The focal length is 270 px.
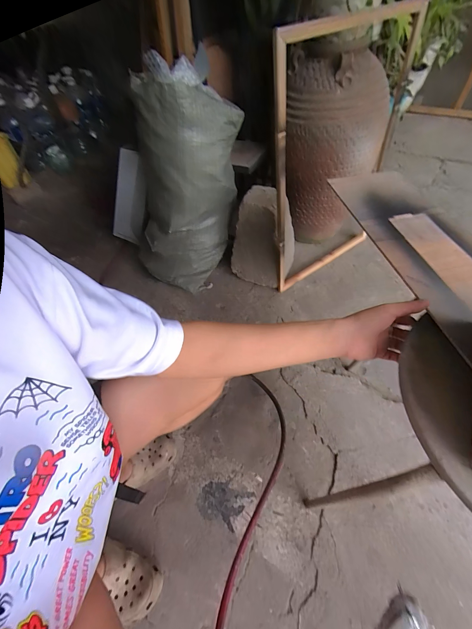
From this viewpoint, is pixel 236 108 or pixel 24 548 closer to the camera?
pixel 24 548

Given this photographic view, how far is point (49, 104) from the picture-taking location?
66.75 inches

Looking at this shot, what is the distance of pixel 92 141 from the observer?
186.6 cm

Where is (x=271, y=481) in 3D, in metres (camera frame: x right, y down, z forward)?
(0.075, 0.348, 0.566)

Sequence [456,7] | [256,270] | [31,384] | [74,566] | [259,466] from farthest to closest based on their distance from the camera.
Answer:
[456,7] → [256,270] → [259,466] → [74,566] → [31,384]

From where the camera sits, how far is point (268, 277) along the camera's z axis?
1.005 m

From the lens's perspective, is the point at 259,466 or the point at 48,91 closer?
the point at 259,466

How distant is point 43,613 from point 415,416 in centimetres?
46.5

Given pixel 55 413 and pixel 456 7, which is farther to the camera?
pixel 456 7

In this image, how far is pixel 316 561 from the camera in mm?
578

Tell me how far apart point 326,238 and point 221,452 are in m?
0.901

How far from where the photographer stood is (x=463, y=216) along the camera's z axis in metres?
1.245

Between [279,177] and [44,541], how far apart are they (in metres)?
0.879

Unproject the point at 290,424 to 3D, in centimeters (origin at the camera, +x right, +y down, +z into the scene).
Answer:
(14.9, 30.1, 74.1)

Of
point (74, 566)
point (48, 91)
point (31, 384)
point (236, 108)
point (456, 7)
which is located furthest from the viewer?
point (48, 91)

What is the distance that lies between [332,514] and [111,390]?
0.578 meters

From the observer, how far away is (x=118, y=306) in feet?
1.045

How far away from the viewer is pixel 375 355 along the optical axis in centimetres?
41.7

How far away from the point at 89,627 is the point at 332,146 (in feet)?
3.569

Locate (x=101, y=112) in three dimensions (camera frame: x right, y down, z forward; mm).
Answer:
(-951, -1426, 1909)

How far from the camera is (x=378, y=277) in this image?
1037 millimetres

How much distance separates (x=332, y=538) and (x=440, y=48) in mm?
2198

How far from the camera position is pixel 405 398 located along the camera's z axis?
0.343m
